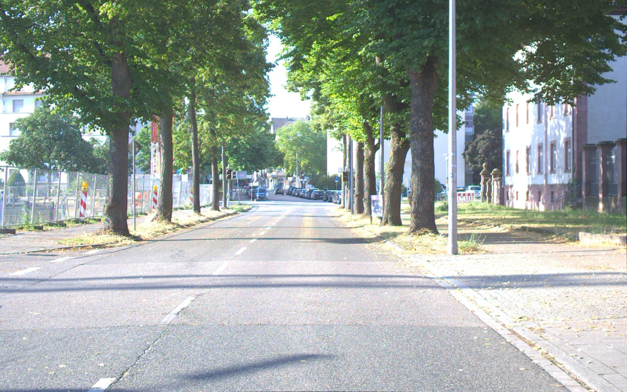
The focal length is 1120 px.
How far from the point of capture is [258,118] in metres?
71.4

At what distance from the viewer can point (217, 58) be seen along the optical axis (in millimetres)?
45705

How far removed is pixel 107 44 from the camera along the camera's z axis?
108 feet

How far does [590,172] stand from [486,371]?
5595 cm

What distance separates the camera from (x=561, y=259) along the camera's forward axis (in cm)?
1950

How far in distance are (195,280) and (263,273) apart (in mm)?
1446

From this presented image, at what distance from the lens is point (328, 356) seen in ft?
30.5

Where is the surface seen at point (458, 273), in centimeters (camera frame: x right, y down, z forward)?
(228, 125, 1733)

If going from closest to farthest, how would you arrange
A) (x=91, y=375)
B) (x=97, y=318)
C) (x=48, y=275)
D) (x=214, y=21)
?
(x=91, y=375) → (x=97, y=318) → (x=48, y=275) → (x=214, y=21)

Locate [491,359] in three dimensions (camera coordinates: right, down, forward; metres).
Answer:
(1.47, 1.35, 9.12)

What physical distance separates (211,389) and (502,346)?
3122mm

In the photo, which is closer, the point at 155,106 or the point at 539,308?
the point at 539,308

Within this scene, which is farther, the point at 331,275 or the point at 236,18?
the point at 236,18

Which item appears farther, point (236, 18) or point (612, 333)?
point (236, 18)

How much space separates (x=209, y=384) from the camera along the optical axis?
312 inches

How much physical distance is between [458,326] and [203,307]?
3.06 m

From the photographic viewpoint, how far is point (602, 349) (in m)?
9.65

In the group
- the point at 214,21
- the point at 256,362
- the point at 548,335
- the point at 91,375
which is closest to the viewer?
the point at 91,375

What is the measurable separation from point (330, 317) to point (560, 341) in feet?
8.42

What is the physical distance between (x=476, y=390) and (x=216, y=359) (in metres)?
2.31

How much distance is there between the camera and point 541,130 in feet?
246

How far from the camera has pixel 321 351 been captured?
943cm

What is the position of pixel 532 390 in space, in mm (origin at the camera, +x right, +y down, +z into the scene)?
(1563, 1391, 7909)
